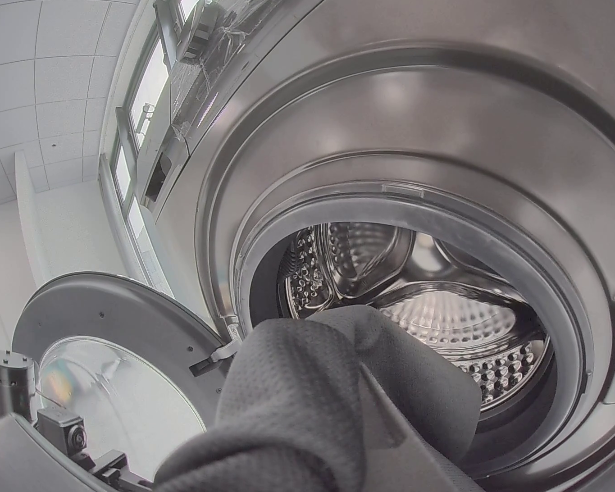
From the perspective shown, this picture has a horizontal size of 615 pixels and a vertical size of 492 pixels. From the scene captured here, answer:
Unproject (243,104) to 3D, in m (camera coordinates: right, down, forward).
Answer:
(-0.048, -0.101, 0.149)

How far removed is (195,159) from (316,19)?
164mm

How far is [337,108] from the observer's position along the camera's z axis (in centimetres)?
11.8

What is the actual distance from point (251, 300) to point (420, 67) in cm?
24.1

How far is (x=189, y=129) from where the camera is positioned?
0.195 m

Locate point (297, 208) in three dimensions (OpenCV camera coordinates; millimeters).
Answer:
(-7, -25, 159)

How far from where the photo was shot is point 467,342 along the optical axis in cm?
39.5

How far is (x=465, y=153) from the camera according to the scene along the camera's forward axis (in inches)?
3.53

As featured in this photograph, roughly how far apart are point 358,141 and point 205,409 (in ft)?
1.176

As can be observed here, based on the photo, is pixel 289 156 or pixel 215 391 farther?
pixel 215 391

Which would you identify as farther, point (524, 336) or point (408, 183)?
point (524, 336)

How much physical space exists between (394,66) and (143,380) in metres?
0.396

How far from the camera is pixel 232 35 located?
126mm

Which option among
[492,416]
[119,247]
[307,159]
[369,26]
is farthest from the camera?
[119,247]

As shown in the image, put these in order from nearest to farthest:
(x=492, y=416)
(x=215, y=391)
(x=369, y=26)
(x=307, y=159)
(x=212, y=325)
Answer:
1. (x=369, y=26)
2. (x=307, y=159)
3. (x=492, y=416)
4. (x=215, y=391)
5. (x=212, y=325)

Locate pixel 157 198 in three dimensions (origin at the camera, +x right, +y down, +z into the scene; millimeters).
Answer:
(-218, -66, 306)

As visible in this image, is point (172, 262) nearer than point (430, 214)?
No

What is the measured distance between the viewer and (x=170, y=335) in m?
0.266

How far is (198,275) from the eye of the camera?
293mm

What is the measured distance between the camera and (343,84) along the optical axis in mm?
109

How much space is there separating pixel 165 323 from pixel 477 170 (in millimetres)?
340

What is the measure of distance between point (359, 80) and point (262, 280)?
201mm

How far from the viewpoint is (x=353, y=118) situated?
11.6 centimetres
